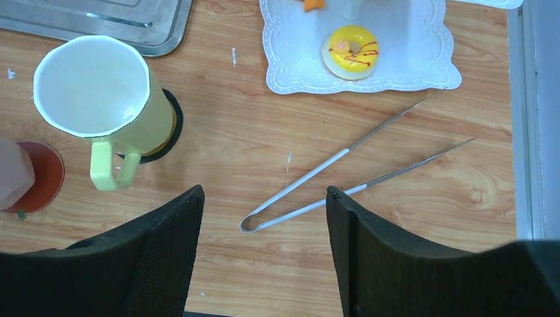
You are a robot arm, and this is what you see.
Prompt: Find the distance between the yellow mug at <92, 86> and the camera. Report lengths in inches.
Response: About 10.0in.

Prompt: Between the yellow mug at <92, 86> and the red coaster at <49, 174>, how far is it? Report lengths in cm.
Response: About 12.5cm.

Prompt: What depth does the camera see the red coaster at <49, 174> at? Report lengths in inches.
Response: About 11.9in.

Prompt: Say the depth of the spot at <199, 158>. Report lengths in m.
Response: About 0.324m.

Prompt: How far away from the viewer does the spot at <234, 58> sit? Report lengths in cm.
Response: About 35.2cm.

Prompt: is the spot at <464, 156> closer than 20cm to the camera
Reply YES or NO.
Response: NO.

